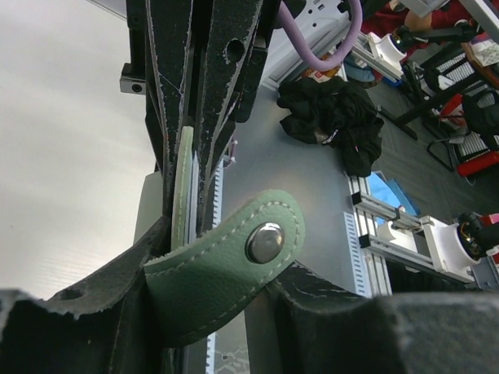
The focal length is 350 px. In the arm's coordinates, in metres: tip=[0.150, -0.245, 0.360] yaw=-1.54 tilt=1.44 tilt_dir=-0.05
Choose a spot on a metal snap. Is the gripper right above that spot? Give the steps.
Metal snap: pixel (264, 241)
Going straight down, the gripper lands at: (61, 331)
Error right in the image ≈ -0.014 m (measured parallel to the ground, though from here the point appears right of the landing spot)
Error up in the image ≈ -0.030 m (measured parallel to the ground, though from here the point appears above the landing spot)
Image right, in the arm's axes = (cos(yaw), sin(yaw)) = (cos(-1.54), sin(-1.54)) = (0.031, -1.000)
Image up, in the arm's axes = (-sin(yaw), cos(yaw)) = (1.000, 0.031)
Move = error right × image right + error up × image up = -0.014 × (0.031, -1.000) + (-0.030) × (1.000, 0.031) = (-0.030, 0.013) m
Goal = tip + move = (0.150, -0.245) + (-0.030, 0.013) = (0.120, -0.232) m
Distance to move = √((-0.030)² + 0.013²) = 0.033 m
Lined up (within 0.02 m)? 0.033 ≥ 0.02, so no
